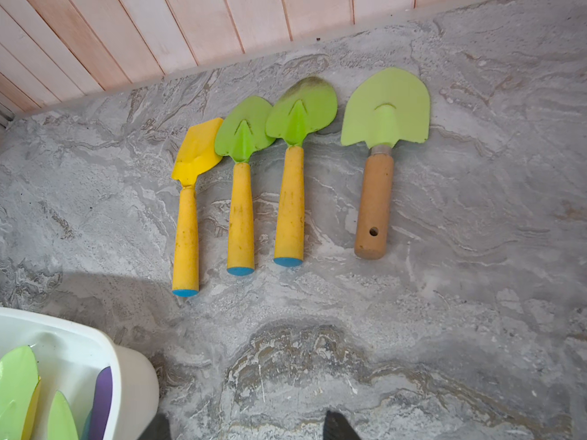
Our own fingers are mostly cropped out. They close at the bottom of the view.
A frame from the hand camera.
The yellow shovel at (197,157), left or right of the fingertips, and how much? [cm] Maybe 5.8 centimetres left.
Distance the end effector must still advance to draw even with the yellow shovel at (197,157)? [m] 0.265 metres forward.
